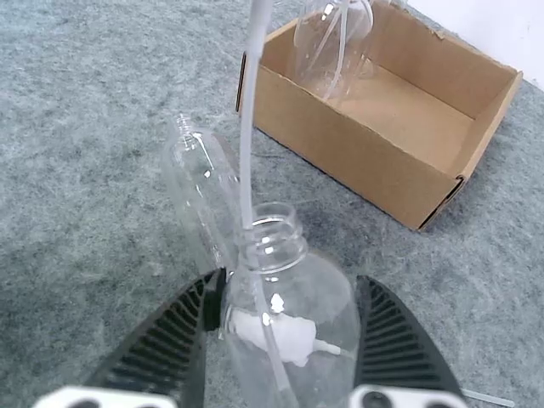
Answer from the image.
> Can you tell how far the cardboard box at pixel x=374, y=161 is from the camera? [cm] Just the number.
22.4
> Guess how far the surface at x=159, y=84 is from the lens. [cm] Just the number.
27.3
> Let me know the depth of the surface at x=477, y=274. [cm] Just the number.
23.5
